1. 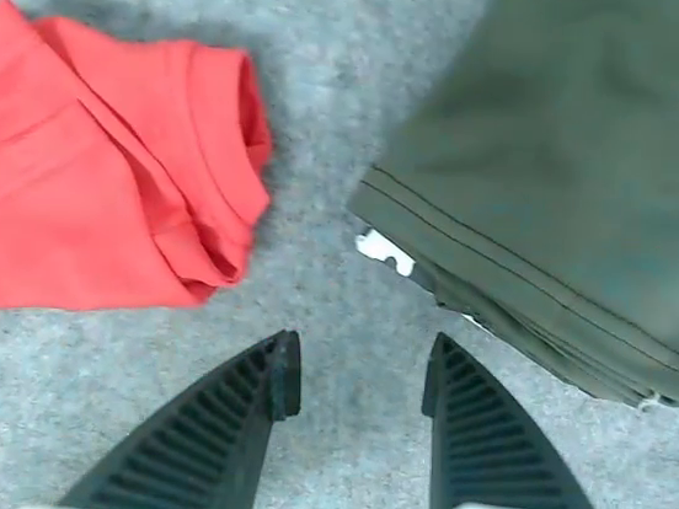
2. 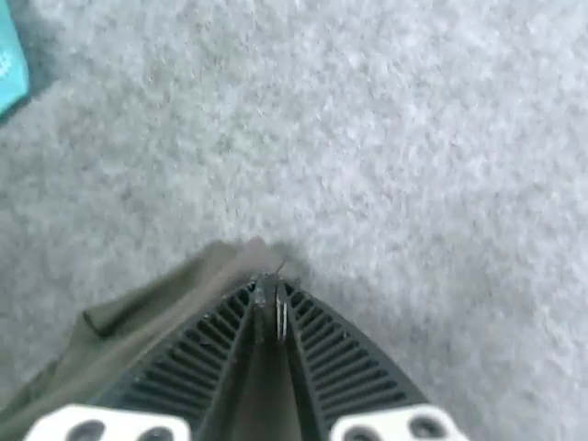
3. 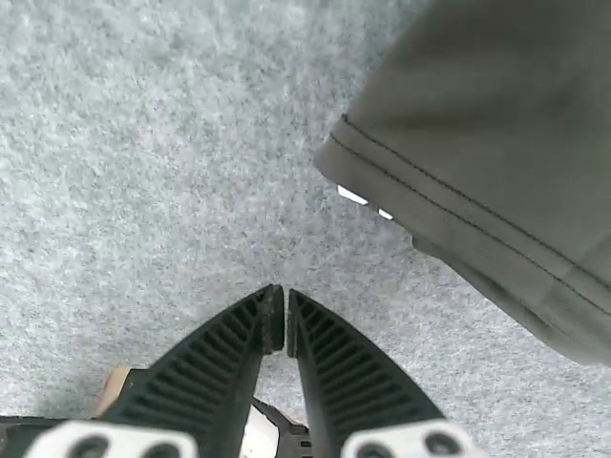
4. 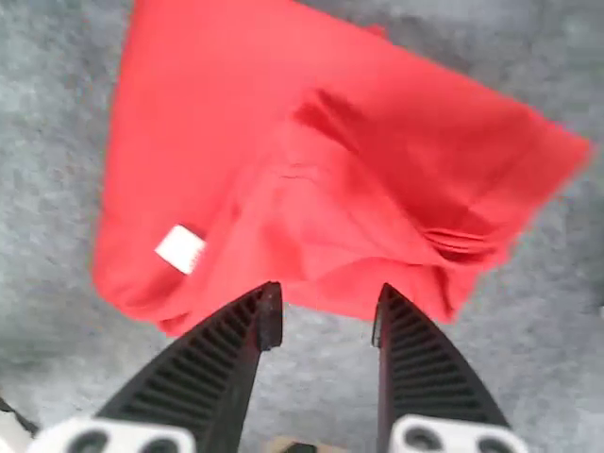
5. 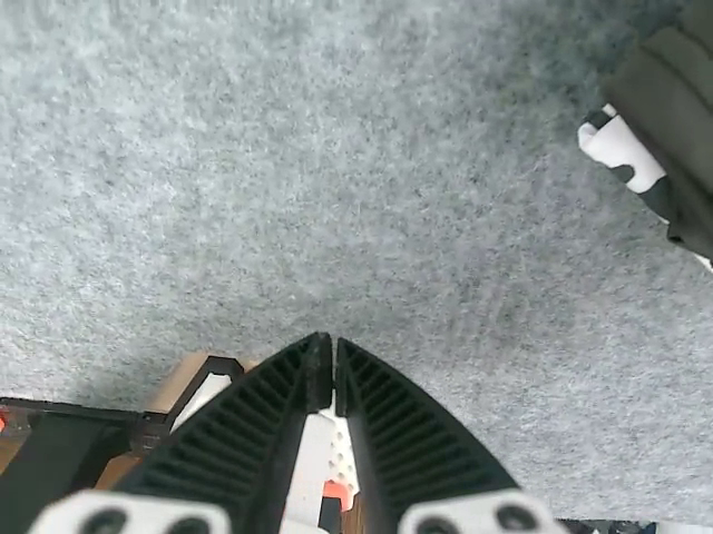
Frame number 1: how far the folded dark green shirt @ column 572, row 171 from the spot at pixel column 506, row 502 approx. 155 millimeters
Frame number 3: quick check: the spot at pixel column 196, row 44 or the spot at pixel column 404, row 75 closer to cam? the spot at pixel column 404, row 75
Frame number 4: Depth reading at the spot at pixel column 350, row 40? approx. 166 millimeters
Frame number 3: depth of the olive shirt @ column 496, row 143 approx. 139 millimeters
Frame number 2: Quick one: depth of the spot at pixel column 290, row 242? approx. 167 millimeters
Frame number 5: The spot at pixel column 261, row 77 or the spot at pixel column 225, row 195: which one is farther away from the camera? the spot at pixel column 225, row 195
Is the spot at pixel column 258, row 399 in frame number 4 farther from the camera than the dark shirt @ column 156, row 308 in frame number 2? yes
